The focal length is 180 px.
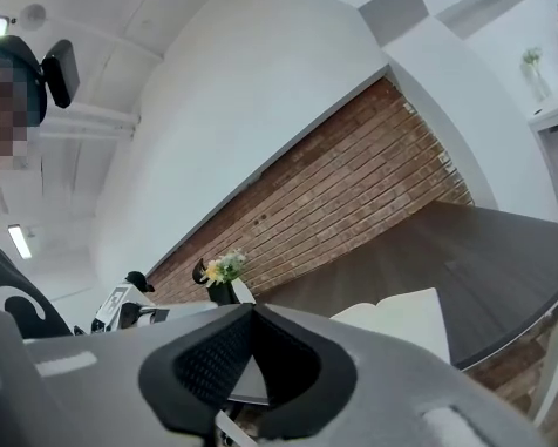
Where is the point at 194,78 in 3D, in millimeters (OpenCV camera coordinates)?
(-575, -1046, 953)

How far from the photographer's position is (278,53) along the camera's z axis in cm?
74.1

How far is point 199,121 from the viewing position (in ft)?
3.256

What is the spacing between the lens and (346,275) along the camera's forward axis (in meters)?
0.692

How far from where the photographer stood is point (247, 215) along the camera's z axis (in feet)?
3.721

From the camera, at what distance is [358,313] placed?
40.6 cm

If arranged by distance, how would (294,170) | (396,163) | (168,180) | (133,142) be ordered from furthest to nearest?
(133,142)
(168,180)
(294,170)
(396,163)

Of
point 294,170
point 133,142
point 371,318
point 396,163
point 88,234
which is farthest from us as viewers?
point 88,234

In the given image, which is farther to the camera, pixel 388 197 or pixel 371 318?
pixel 388 197

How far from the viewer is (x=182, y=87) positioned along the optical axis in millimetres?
1001

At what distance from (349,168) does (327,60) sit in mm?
554

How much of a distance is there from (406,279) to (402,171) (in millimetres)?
597

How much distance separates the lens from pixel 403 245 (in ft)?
1.956

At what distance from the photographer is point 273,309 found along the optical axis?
100 millimetres

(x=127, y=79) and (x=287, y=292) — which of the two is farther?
(x=127, y=79)

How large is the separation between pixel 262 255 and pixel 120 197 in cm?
181.4

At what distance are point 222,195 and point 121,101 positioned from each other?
1.619 m

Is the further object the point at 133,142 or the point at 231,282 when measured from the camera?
the point at 133,142

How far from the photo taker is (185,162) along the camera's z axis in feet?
3.571

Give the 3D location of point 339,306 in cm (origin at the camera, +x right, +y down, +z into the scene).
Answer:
(18.6, 25.0, 51.0)

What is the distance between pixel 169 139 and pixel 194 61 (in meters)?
0.630

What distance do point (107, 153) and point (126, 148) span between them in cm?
45.7

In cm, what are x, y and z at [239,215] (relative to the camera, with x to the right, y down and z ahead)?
(-25.9, -5.5, 115.7)
